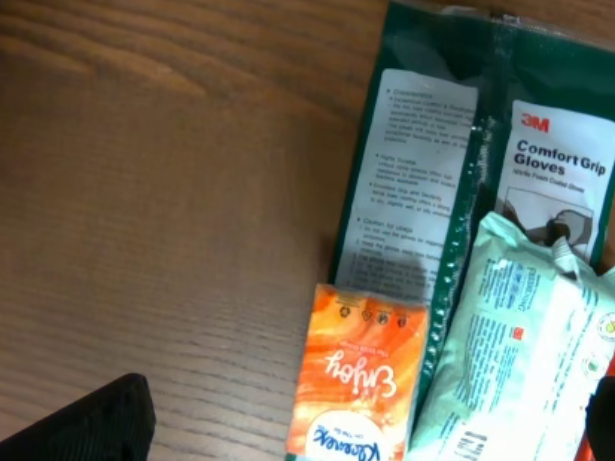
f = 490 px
Operator: Measured only along the gripper's pointing direction, how far away from the fingertips is the orange tissue packet @ column 365, row 348?
[A] 55 millimetres
[B] 91 millimetres
[C] 152 millimetres
[D] 254 millimetres
Robot: B
Operator: Along the approach vector, what's the offset from the TCP to the pale green wipes packet @ column 539, row 313?
[A] 74 millimetres
[B] 107 millimetres
Robot: B
Operator: Verify: TCP axis passes within 25 millimetres of the orange tissue packet @ column 365, row 348.
[A] No
[B] Yes
Robot: A
Operator: The gripper must shift which way to line up with the pale green wipes packet @ column 539, row 313, left or right?
[A] right
[B] left
Robot: A
